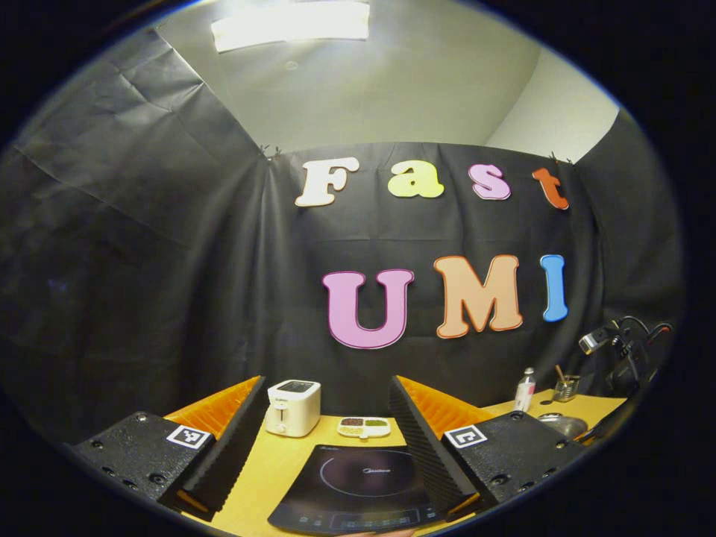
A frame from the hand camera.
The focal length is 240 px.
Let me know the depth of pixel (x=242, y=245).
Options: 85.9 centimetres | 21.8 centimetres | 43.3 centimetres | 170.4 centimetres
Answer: 85.9 centimetres
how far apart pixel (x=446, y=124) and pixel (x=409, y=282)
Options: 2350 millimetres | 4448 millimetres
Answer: 2350 millimetres
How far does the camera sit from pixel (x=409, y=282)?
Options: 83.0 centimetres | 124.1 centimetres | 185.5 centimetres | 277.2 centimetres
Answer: 83.0 centimetres
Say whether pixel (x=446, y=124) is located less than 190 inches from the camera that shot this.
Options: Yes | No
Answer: Yes
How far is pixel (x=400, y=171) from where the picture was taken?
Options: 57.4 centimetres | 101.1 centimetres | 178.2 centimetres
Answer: 101.1 centimetres
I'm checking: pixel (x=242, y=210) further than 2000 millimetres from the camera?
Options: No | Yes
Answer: No
